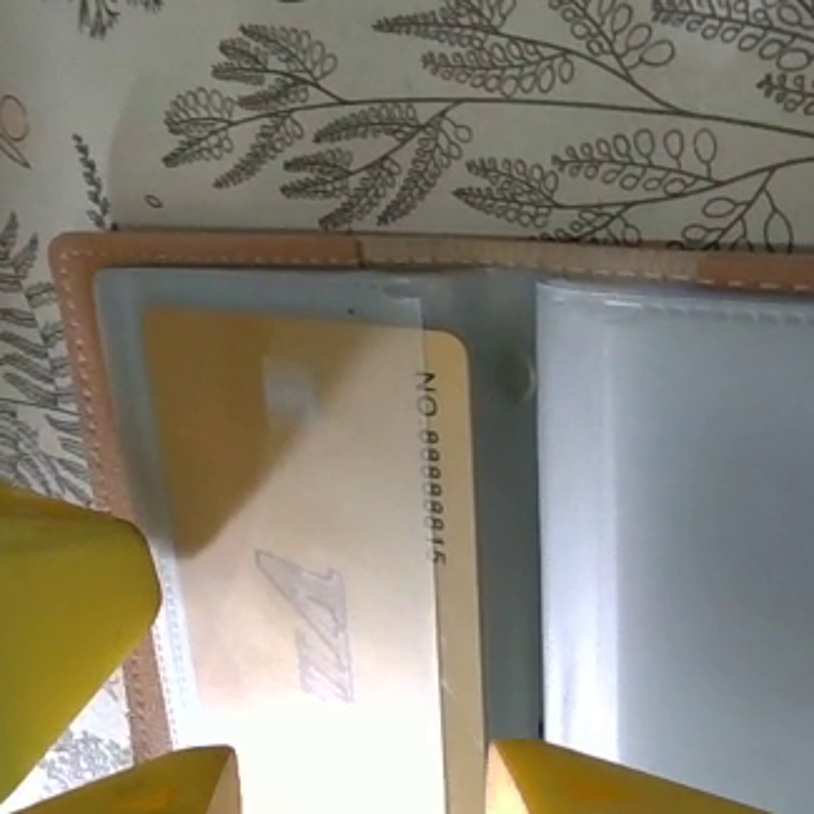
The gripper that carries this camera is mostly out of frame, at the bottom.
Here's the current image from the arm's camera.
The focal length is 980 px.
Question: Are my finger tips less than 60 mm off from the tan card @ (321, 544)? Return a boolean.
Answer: True

